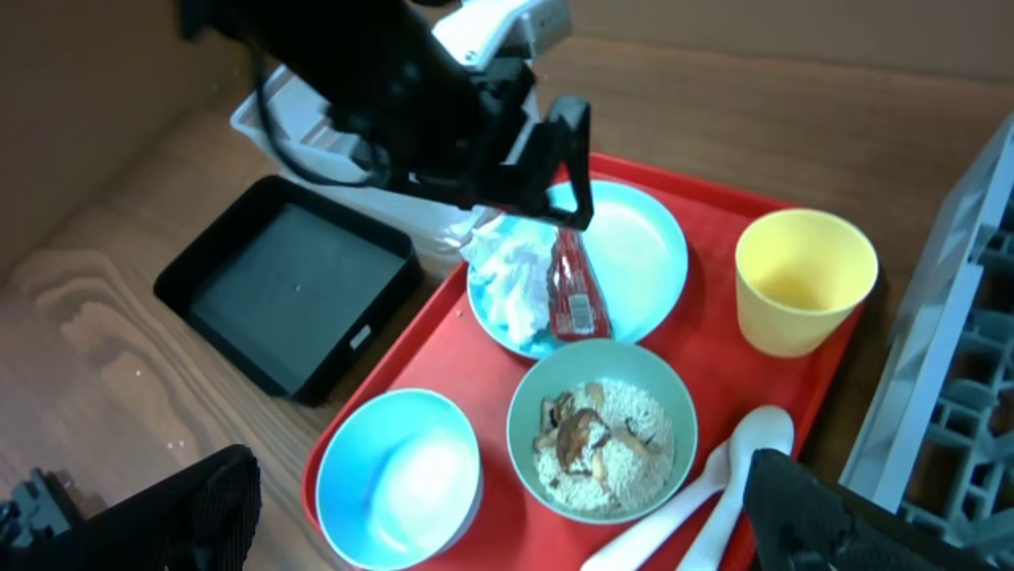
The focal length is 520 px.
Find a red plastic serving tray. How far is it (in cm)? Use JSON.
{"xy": [446, 357], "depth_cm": 44.0}
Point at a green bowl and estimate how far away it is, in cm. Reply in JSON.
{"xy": [596, 359], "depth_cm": 36.9}
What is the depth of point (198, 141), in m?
0.771
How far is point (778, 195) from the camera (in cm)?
44.4
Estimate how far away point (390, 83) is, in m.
0.219
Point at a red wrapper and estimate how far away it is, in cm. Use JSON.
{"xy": [579, 316], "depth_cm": 39.4}
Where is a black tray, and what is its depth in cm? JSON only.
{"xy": [290, 279], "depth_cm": 54.5}
